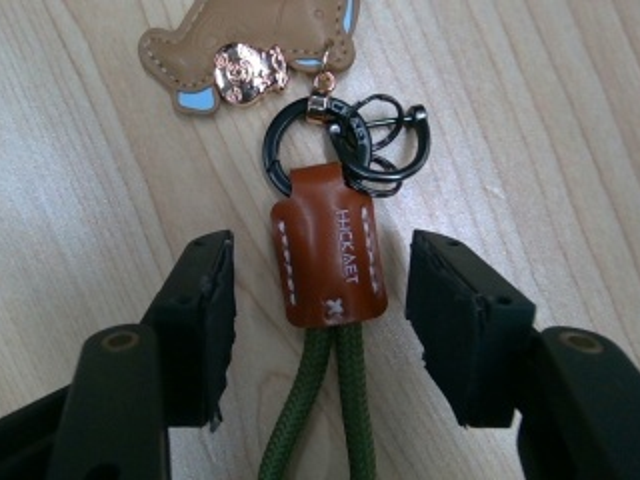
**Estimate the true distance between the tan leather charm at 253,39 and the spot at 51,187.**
6.7 cm

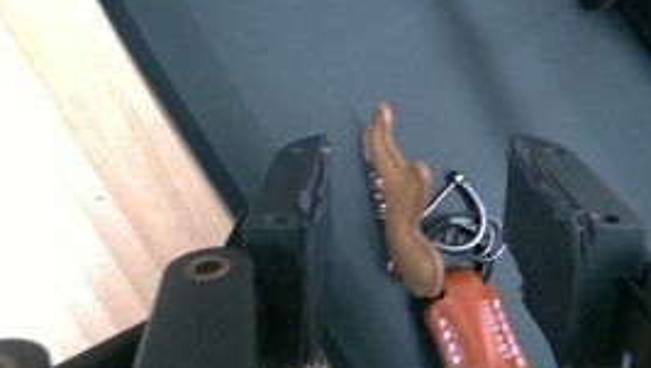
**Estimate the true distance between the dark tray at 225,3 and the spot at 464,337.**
13.3 cm

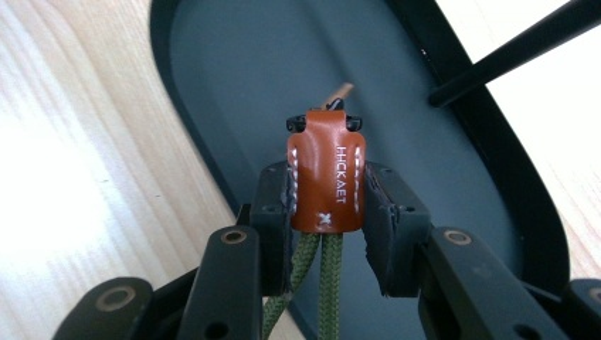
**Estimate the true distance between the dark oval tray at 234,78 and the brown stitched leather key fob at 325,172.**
12.5 cm

